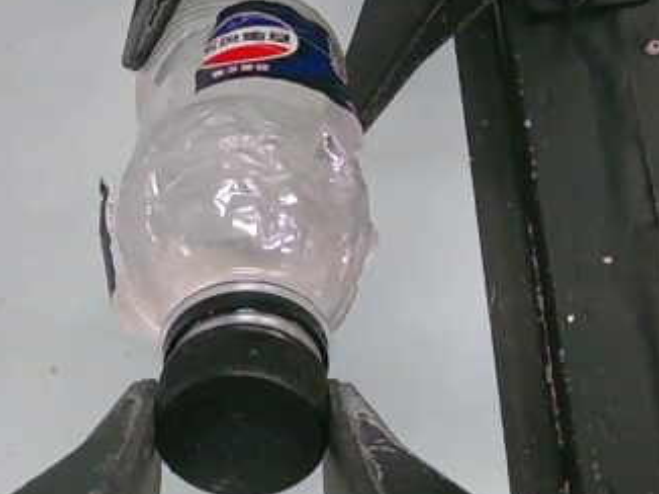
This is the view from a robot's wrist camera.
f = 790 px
Query: Along the approach direction, how far is the dark label at x=259, y=39 past the fingertips?
A. 4.7 centimetres B. 8.6 centimetres C. 28.8 centimetres D. 15.7 centimetres
Result: B. 8.6 centimetres
Query: From the tips of the fingers, how far is it to the small round black plastic cap at x=241, y=414?
Result: 2.0 centimetres
Query: what's the side-to-side gap from the fingers to the dark label at x=259, y=39
Result: 0.3 centimetres to the right
